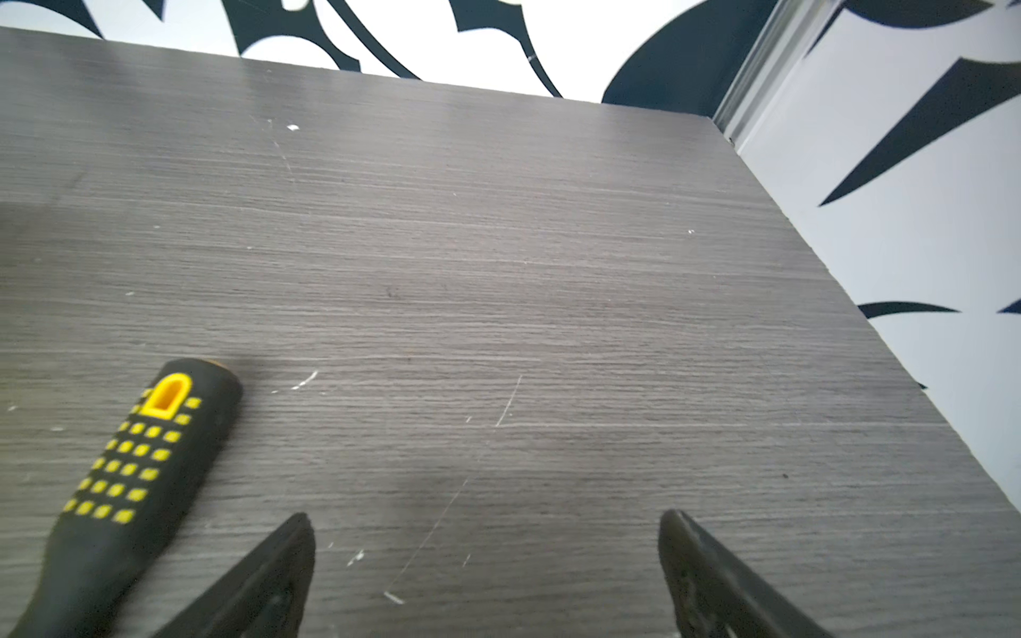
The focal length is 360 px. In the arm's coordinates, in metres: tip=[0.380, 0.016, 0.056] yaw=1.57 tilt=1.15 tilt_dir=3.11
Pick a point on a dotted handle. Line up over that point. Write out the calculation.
Dotted handle: at (132, 475)
Where the gripper would land: (478, 553)
Error right in the picture ≈ -0.113 m
Error up in the picture ≈ 0.017 m
Picture right, in the arm's axes = (cos(yaw), sin(yaw)) = (cos(1.57), sin(1.57)) = (0.001, 1.000)
Picture up, in the arm's axes = (-sin(yaw), cos(yaw)) = (-1.000, 0.001)
Move = error right × picture right + error up × picture up = -0.113 × (0.001, 1.000) + 0.017 × (-1.000, 0.001) = (-0.017, -0.113) m
New position = tip + move = (0.380, 0.016) + (-0.017, -0.113) = (0.363, -0.097) m
Distance to move = √((-0.017)² + (-0.113)²) = 0.114 m
Lined up before moving (within 0.02 m)? 0.114 ≥ 0.02, so no
